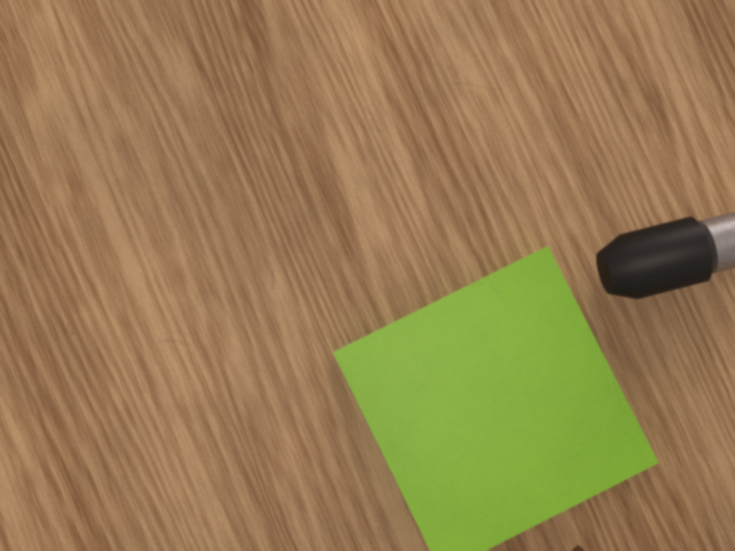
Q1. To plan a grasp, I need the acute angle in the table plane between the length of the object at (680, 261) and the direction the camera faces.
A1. 74 degrees

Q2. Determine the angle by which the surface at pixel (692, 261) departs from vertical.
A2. 71 degrees

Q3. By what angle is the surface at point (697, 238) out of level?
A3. 17 degrees

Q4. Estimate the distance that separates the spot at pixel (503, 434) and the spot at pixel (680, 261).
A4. 0.065 metres

